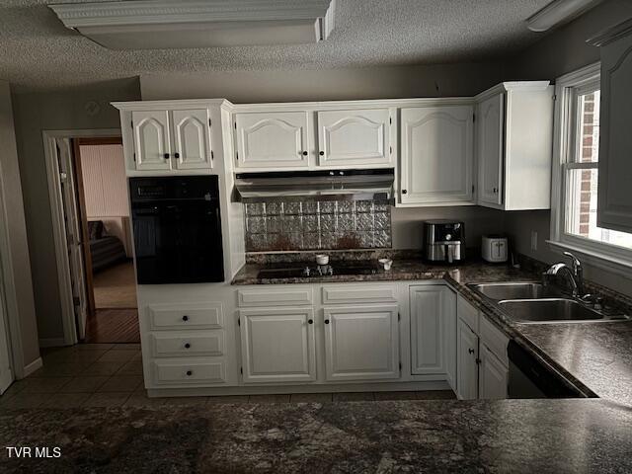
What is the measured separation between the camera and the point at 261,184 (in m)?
3.46

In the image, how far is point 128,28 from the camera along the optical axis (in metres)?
2.37

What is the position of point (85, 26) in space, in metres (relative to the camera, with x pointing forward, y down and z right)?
(2.33, -1.05, -1.15)

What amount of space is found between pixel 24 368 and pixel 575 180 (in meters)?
4.38

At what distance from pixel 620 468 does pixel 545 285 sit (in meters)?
2.00

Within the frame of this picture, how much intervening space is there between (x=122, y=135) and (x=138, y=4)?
47.6 inches

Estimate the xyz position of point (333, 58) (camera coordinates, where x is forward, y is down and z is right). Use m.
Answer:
(3.39, -1.29, 0.13)

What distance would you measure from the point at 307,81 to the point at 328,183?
2.97ft

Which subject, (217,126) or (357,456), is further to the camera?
(217,126)

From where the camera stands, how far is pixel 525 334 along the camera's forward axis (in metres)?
2.00

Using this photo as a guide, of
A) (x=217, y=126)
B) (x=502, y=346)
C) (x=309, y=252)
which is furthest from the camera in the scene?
(x=309, y=252)

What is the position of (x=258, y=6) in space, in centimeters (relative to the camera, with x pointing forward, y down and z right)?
(231, -114, -28)

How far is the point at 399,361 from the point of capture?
3.38 meters

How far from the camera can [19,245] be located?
393cm

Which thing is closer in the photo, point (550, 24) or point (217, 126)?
point (550, 24)

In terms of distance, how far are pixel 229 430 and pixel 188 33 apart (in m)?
2.11

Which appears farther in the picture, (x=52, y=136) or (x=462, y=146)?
(x=52, y=136)

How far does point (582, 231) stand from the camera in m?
2.80

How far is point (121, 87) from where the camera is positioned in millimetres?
4094

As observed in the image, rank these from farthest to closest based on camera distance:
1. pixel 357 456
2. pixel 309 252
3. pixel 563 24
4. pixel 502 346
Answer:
pixel 309 252
pixel 563 24
pixel 502 346
pixel 357 456

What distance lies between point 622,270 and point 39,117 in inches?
184

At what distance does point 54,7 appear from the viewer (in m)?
2.20

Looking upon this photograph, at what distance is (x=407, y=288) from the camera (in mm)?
3305
